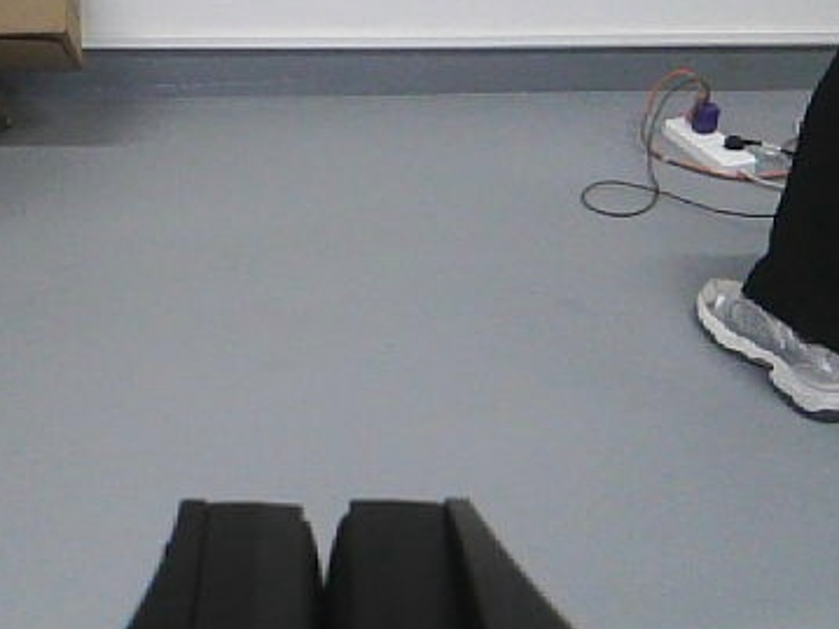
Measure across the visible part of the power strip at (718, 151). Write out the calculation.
Physical size ≈ 19.0 cm
Edge pixels: (664, 130), (753, 165)
Apparent size = √((753 - 664)² + (165 - 130)²) = 96 px
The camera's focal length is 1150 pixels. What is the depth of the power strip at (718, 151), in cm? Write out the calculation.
Distance from the camera = focal length · physical size / apparent size = 1150 · 19.0 / 96 = 227.6 cm
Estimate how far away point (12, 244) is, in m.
1.97
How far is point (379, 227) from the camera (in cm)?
204.6
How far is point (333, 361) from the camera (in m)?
1.70
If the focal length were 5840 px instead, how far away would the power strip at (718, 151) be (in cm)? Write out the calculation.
Distance from the camera = focal length · physical size / apparent size = 5840 · 19.0 / 96 = 1155.8 cm
